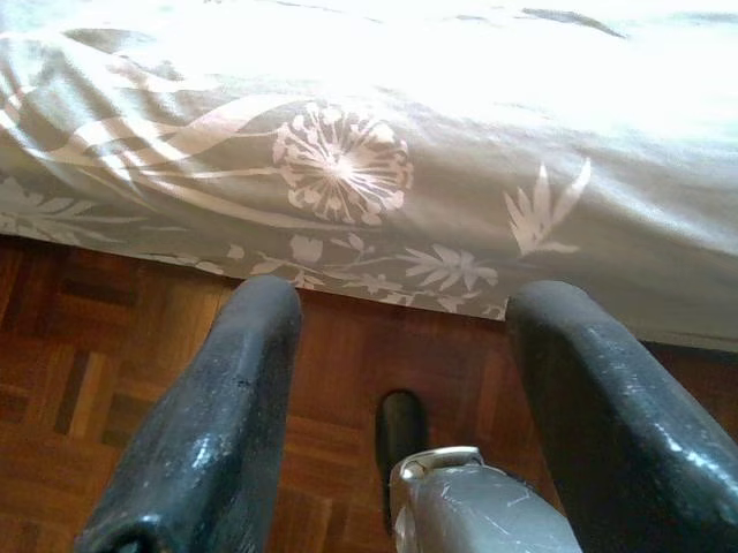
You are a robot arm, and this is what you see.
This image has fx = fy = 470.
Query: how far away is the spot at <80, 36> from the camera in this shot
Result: ~30.6 cm
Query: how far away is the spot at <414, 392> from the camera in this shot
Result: ~68.6 cm
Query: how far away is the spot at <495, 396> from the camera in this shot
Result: ~67.6 cm
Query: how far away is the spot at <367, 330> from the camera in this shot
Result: ~70.4 cm
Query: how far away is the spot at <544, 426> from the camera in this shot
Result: ~8.7 cm
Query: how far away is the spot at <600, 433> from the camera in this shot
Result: ~6.5 cm
